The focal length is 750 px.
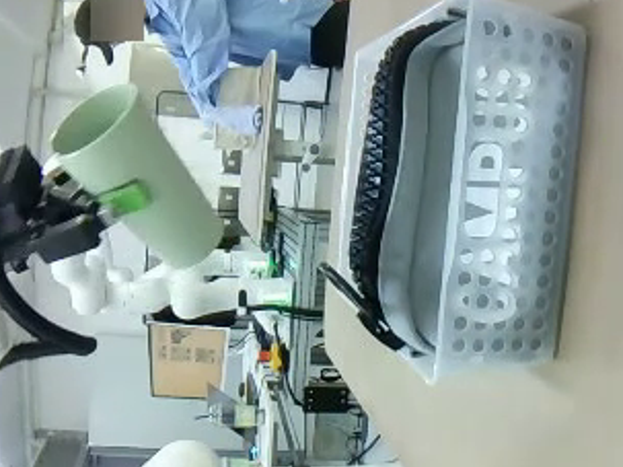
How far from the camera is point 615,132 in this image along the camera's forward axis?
1.229ft

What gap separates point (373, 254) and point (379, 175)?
0.142 feet

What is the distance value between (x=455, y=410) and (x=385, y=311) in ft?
0.608

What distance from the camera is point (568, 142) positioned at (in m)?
0.392

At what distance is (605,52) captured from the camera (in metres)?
0.383

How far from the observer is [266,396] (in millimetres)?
2248

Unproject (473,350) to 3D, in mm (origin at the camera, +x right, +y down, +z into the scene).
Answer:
(85, 62, 386)

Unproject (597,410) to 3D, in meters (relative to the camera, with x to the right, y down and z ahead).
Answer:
(0.159, 0.100, 0.393)

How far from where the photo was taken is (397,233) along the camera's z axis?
1.343 ft

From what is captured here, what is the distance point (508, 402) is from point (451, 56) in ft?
0.820

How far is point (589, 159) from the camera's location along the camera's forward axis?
1.342 ft

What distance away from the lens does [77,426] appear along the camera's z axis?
16.034 feet

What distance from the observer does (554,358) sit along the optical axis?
0.421 metres

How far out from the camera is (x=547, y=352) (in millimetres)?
407

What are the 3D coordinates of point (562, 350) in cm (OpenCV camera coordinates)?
(14.5, 6.8, 41.5)

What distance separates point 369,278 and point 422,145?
79 mm
